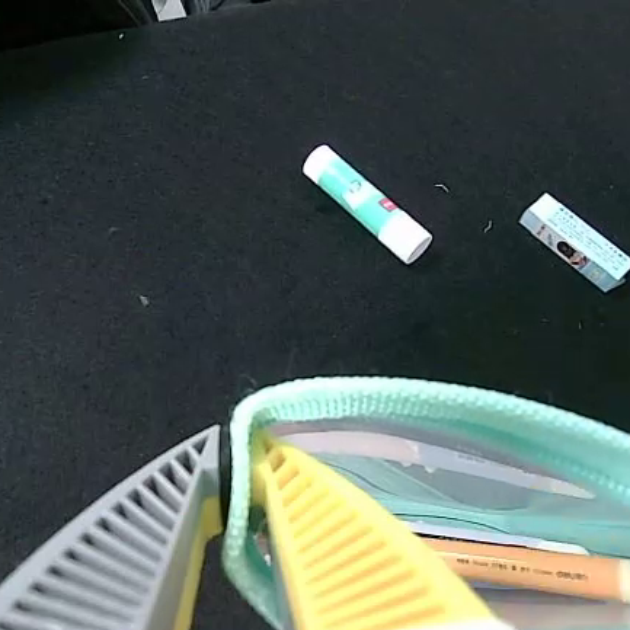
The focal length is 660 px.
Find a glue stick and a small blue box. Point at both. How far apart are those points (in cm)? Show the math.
Glue stick: pixel (365, 204), depth ≈ 29.7 cm
Small blue box: pixel (576, 242), depth ≈ 29.3 cm
Gap across the image ≈ 9.4 cm
Depth gap = 29.7 − 29.3 = 0.4 cm
Total distance = √(gap across the image² + depth gap²) = √(9.4² + 0.4²) = 9.4 cm
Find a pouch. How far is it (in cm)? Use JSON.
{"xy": [472, 415], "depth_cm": 13.7}
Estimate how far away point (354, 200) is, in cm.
29.8
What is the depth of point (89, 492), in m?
0.275
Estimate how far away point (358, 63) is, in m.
0.318
